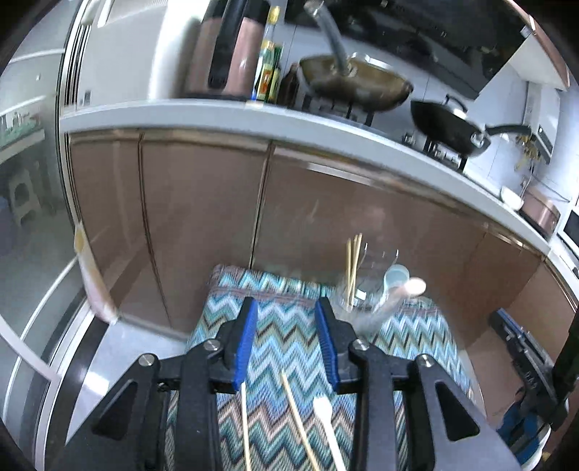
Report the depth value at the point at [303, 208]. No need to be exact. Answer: 41 cm
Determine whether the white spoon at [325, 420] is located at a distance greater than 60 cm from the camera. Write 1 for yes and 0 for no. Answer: 0
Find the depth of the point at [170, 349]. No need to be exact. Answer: 71 cm
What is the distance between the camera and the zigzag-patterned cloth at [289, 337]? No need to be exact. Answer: 38 cm
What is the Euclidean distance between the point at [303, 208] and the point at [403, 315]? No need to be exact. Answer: 36 cm
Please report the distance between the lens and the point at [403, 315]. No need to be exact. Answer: 48 cm
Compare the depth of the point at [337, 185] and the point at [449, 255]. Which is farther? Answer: The point at [449, 255]
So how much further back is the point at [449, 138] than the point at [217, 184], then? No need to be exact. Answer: 11 cm
